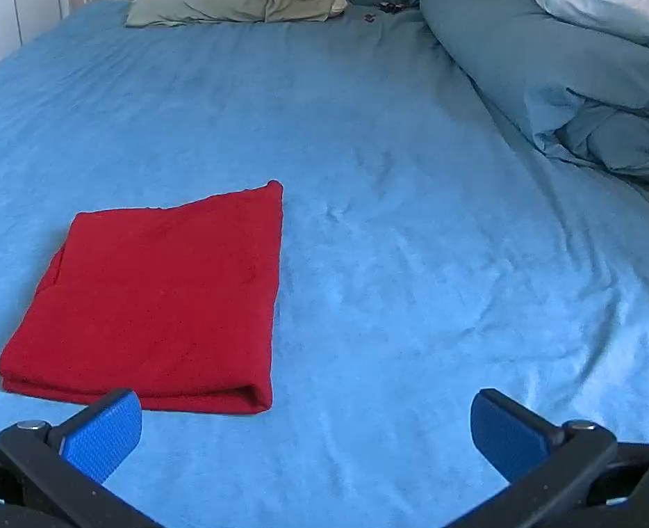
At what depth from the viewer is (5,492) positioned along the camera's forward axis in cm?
7.7

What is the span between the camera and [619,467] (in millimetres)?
79

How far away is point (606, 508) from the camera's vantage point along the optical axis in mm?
61

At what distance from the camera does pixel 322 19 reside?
4.863ft

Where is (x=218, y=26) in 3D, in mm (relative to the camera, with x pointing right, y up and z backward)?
(-311, 720, -1429)

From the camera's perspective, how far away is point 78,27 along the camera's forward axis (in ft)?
4.853

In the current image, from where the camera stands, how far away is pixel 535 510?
0.214ft

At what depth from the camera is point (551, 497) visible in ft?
0.224

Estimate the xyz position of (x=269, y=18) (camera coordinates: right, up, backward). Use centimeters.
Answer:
(-16.1, 75.2, -145.5)

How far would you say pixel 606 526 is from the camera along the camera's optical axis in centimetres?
5.7

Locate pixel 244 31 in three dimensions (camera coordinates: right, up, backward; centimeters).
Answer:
(-22.3, 66.9, -137.3)

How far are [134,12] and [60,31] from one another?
0.895 ft

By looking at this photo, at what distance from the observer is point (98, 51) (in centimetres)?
125.1
